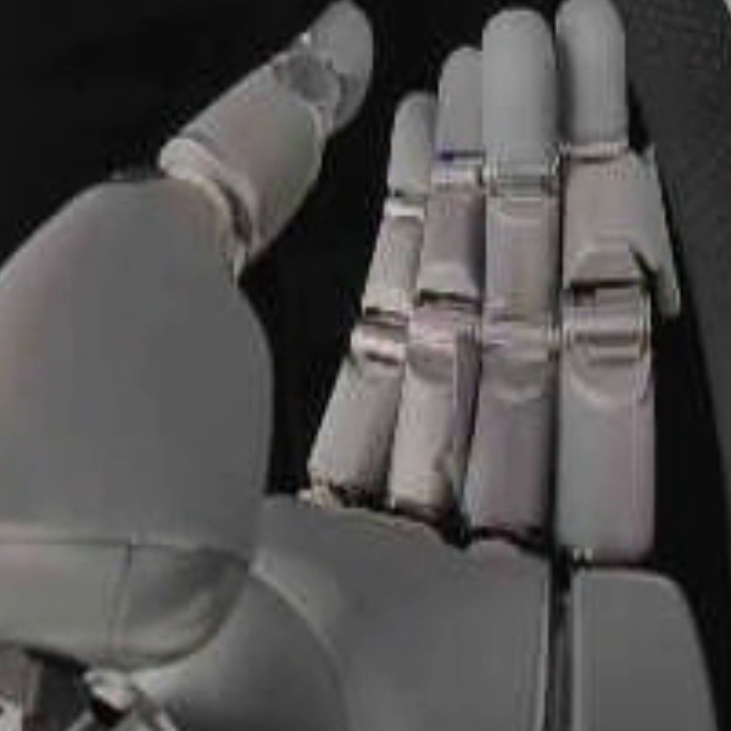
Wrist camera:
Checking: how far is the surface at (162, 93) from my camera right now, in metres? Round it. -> Maybe 0.58 metres.
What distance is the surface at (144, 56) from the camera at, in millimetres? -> Approximately 587 millimetres.
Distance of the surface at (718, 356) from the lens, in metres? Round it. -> About 0.27 metres from the camera.
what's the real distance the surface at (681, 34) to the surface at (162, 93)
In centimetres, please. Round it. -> Best guess: 59 centimetres.
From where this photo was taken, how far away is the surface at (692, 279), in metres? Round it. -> I'd estimate 0.28 metres.
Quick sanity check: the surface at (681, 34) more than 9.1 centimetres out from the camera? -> Yep
